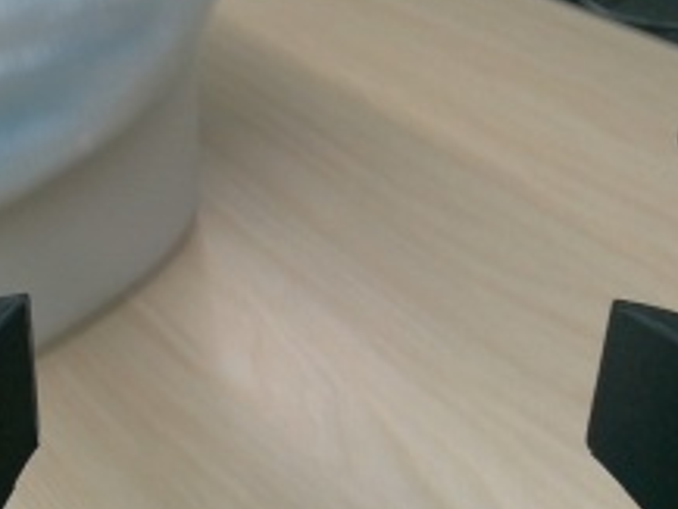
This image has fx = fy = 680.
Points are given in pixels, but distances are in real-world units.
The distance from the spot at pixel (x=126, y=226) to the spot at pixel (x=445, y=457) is 14.4cm.
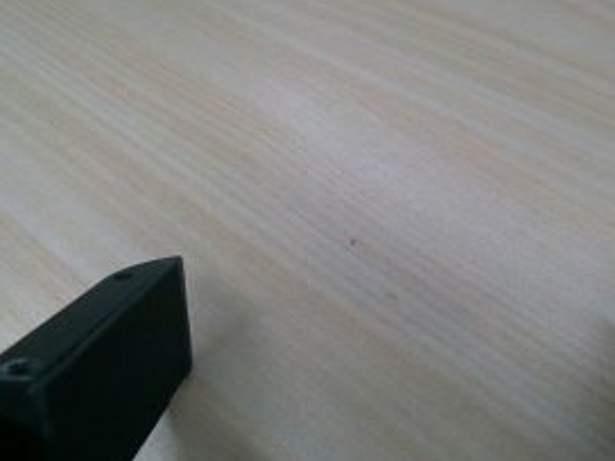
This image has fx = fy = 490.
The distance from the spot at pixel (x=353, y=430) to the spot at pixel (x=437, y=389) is 1.9cm.
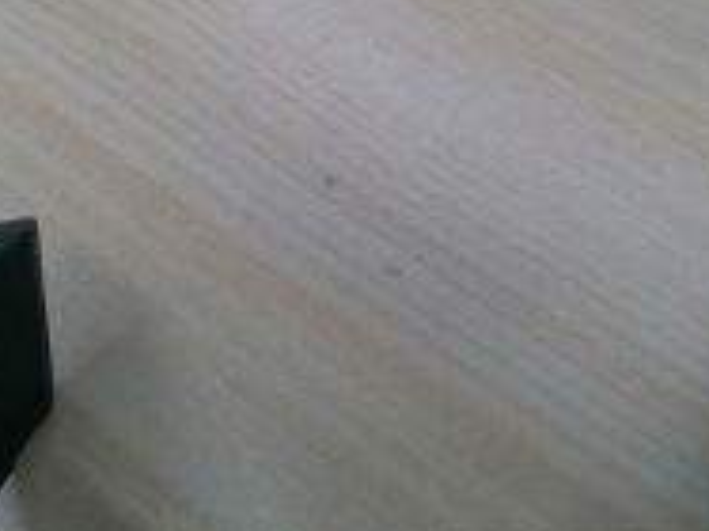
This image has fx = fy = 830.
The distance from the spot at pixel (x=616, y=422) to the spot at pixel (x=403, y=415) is 2.6cm.
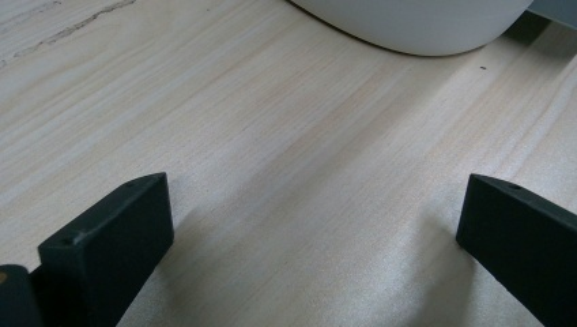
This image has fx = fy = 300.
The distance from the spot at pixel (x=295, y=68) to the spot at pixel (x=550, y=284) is 10.9cm.
